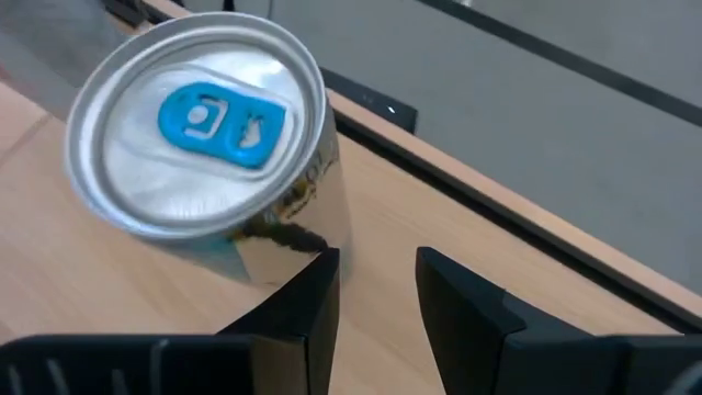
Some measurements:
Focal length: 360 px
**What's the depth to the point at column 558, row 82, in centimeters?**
123.8 centimeters.

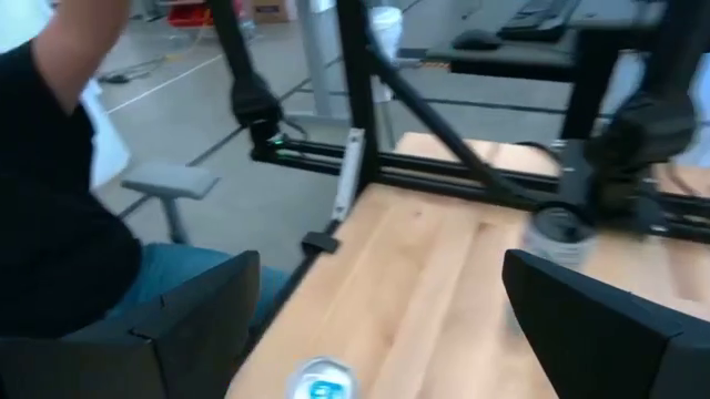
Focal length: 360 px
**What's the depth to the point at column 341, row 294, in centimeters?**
47.3 centimeters.

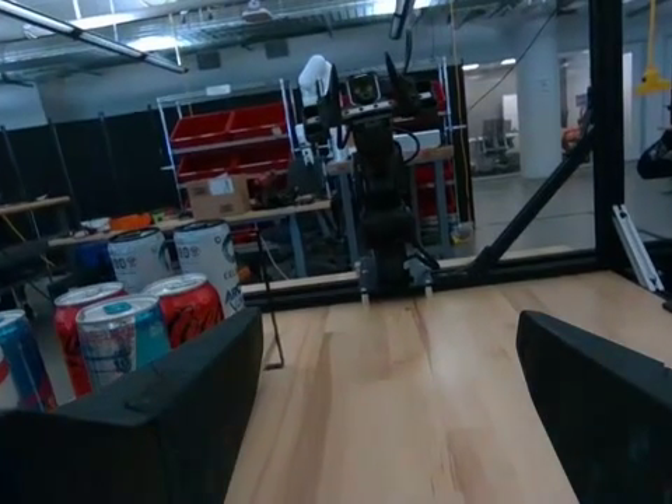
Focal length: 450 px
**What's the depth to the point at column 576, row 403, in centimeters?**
8.2 centimeters.

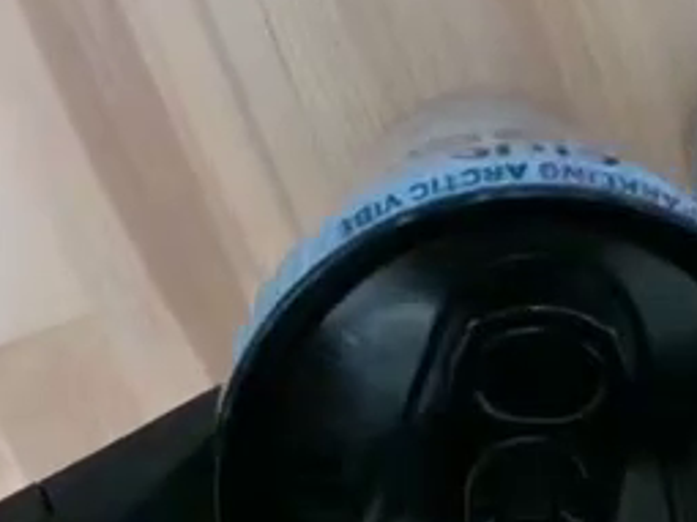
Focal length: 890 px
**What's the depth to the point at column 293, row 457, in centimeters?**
9.1 centimeters.

